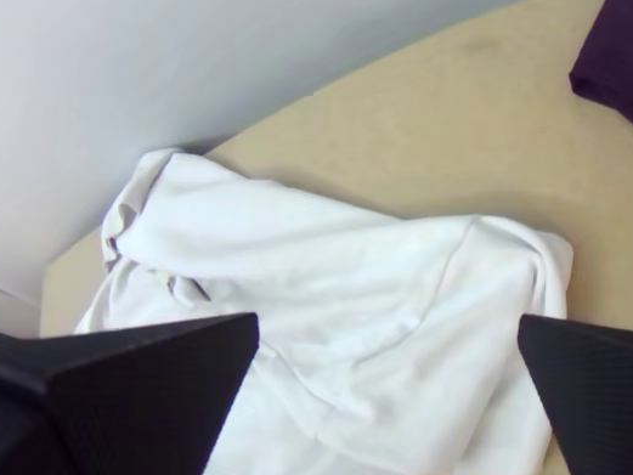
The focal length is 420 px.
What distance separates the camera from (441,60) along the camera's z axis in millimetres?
338

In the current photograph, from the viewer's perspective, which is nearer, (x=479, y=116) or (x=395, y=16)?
(x=479, y=116)

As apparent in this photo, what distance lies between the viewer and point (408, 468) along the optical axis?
22.5 cm

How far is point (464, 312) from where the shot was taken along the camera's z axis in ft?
0.761

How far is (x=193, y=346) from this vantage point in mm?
80

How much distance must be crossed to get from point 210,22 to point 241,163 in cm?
15.8

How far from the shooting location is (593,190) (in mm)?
229

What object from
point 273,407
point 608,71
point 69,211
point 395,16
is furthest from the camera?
point 69,211

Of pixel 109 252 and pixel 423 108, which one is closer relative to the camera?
pixel 423 108

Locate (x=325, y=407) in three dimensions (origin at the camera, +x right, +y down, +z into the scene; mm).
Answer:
(3, 121, 281)

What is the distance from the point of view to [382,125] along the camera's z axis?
0.352 meters

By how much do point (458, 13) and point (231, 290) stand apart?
14.55 inches

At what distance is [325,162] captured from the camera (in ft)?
1.235

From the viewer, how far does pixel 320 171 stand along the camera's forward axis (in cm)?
37.4

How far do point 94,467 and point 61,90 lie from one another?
52.5 centimetres

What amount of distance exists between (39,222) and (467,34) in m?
0.761

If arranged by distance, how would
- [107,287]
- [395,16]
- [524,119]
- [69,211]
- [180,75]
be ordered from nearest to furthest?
[524,119], [395,16], [180,75], [107,287], [69,211]

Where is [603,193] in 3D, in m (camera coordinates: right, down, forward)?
(0.185, -0.028, 0.224)

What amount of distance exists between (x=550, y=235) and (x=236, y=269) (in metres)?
0.262

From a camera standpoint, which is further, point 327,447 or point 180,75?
point 180,75

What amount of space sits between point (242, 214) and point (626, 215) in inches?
12.51

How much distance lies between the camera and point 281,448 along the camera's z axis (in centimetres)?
30.0

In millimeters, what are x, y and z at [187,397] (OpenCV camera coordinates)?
(-27, 32, 77)
